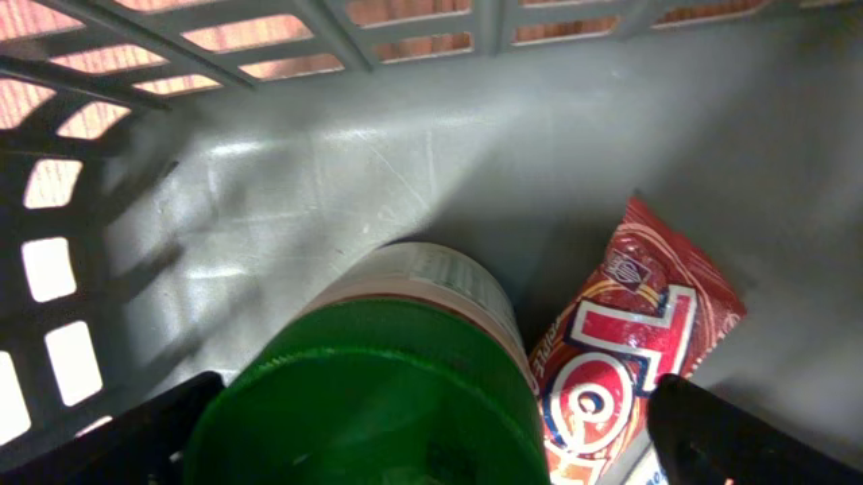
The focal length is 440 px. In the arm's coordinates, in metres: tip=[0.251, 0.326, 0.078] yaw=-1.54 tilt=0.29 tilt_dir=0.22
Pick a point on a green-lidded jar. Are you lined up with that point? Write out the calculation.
Green-lidded jar: at (378, 404)
Spot straight below the gripper: (430, 397)
Offset right in the image ≈ -0.007 m
Offset up in the image ≈ 0.012 m
Image right, in the arm's axes = (cos(yaw), sin(yaw)) = (cos(-1.54), sin(-1.54)) = (0.031, -1.000)
Image up, in the arm's axes = (-sin(yaw), cos(yaw)) = (1.000, 0.031)
Move = offset right * image right + offset up * image up = -0.007 * (0.031, -1.000) + 0.012 * (1.000, 0.031) = (0.012, 0.007) m
Goal = tip + move = (0.251, 0.326) + (0.012, 0.007) = (0.263, 0.333) m
Distance to move = sqrt(0.012^2 + 0.007^2) = 0.014 m
Lined up (within 0.02 m)? 0.014 < 0.02, so yes
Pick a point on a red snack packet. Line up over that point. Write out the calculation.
Red snack packet: at (627, 337)
Spot straight below the gripper: (430, 397)
Offset right in the image ≈ 0.055 m
Offset up in the image ≈ 0.001 m
Image right, in the arm's axes = (cos(yaw), sin(yaw)) = (cos(-1.54), sin(-1.54)) = (0.031, -1.000)
Image up, in the arm's axes = (-sin(yaw), cos(yaw)) = (1.000, 0.031)
Move = offset right * image right + offset up * image up = 0.055 * (0.031, -1.000) + 0.001 * (1.000, 0.031) = (0.003, -0.055) m
Goal = tip + move = (0.251, 0.326) + (0.003, -0.055) = (0.254, 0.271) m
Distance to move = sqrt(0.003^2 + (-0.055)^2) = 0.055 m
Already lined up (within 0.02 m)? 0.055 >= 0.02, so no
